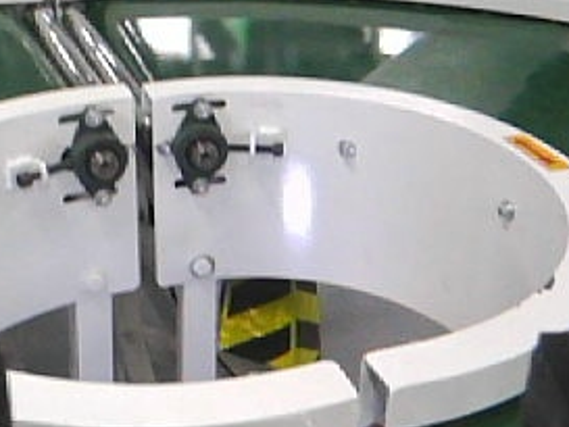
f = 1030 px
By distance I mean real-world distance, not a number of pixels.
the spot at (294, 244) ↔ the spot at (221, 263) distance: 3.5 inches
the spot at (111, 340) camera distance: 46.9 inches
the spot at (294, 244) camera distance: 46.0 inches
